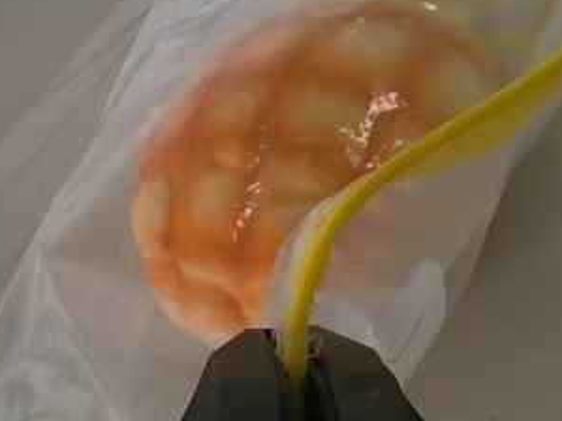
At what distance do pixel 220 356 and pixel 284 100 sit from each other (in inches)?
3.53

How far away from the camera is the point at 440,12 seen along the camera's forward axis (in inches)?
7.17

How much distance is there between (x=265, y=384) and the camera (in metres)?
0.076

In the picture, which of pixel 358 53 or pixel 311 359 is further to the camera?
pixel 358 53

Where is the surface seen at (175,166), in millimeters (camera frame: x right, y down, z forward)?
(-24, -10, 169)

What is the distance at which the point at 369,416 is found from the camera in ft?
0.237

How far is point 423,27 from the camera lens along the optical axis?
0.171 m

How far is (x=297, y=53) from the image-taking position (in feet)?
0.559

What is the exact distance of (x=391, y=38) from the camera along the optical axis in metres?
0.168

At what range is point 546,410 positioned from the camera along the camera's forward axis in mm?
148

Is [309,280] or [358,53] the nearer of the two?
[309,280]

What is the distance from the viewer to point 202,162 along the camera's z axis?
0.540 ft

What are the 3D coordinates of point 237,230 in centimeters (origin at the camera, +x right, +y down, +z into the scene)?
(-0.9, 0.4, 15.0)

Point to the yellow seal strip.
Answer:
(497, 119)

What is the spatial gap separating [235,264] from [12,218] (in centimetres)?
15.6

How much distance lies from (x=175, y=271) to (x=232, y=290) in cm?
1.6
